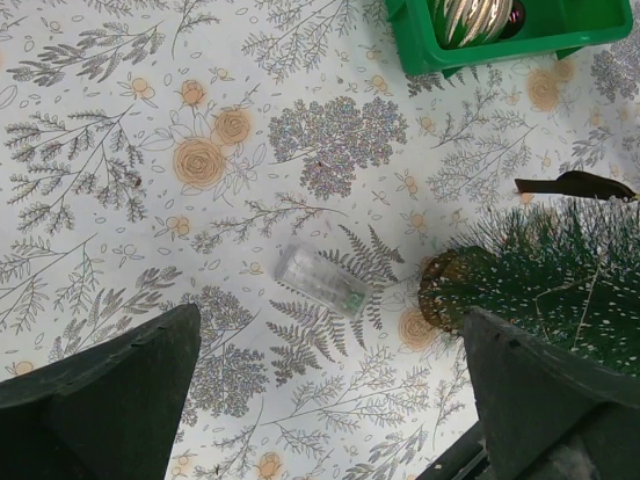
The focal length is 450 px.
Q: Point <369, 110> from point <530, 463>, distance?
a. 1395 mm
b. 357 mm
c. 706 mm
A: b
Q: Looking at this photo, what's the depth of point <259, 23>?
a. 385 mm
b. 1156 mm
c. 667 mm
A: a
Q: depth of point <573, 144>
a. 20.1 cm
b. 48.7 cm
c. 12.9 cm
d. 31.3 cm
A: b
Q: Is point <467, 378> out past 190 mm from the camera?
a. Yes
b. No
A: a
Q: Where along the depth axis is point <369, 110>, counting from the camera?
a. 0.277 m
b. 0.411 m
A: b
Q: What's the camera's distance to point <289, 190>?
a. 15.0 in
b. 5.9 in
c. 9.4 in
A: a
